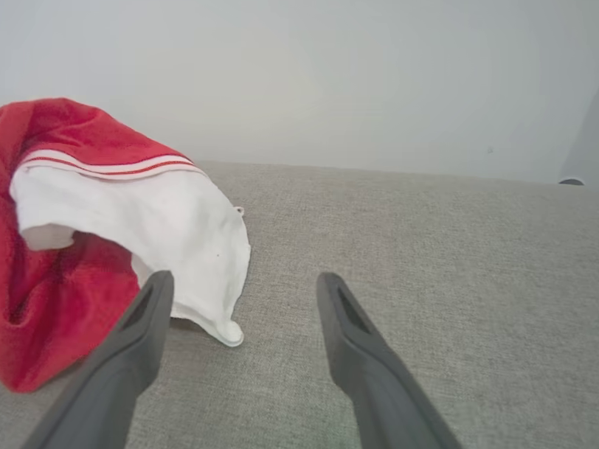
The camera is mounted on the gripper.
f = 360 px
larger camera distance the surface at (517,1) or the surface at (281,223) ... the surface at (517,1)
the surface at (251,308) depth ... 19.6 cm
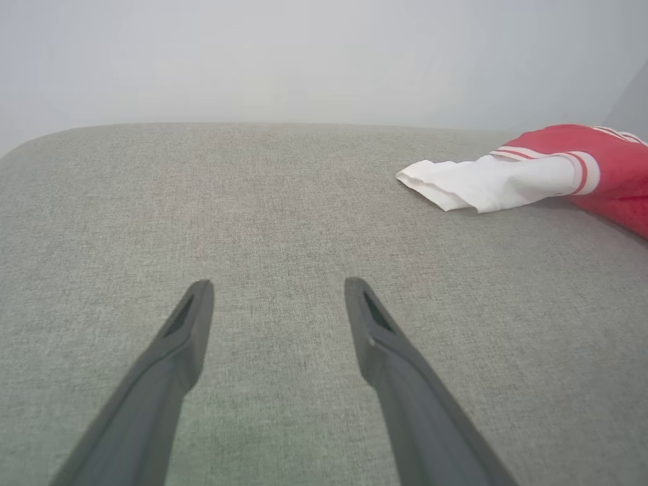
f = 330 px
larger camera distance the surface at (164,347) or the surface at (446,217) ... the surface at (446,217)
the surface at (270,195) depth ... 25.5 cm
